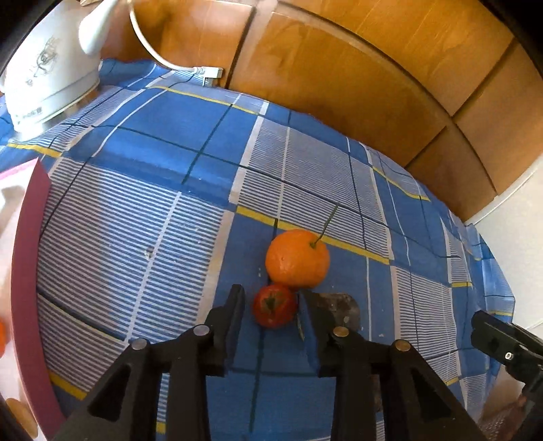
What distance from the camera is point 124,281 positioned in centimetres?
10.0

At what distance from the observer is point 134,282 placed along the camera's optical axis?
103 mm

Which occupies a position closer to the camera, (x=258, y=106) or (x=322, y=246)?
(x=322, y=246)

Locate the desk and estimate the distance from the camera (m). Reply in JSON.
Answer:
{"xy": [142, 244], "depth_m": 0.115}

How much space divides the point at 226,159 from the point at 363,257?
157 mm

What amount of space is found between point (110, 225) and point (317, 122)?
0.295 m

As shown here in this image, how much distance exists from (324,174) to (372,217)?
2.93 inches

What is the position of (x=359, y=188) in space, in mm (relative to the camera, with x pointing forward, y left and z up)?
(238, -111, 60)

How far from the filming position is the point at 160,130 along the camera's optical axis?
162 millimetres

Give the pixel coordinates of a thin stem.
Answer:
[325,227]

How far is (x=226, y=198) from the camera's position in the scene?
0.157 m

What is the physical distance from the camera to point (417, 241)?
0.243m

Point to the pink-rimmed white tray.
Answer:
(29, 257)

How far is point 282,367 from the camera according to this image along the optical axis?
11.3 cm

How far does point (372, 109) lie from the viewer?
0.278 meters

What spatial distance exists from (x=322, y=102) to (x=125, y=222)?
32.9cm

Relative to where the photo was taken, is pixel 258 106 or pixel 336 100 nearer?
pixel 258 106

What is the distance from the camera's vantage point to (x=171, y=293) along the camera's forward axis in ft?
0.360

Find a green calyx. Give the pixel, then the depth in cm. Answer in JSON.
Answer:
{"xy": [271, 304], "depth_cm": 10.9}

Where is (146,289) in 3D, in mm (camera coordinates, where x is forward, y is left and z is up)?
(104, 73, -31)

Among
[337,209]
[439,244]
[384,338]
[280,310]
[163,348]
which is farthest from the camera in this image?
[439,244]
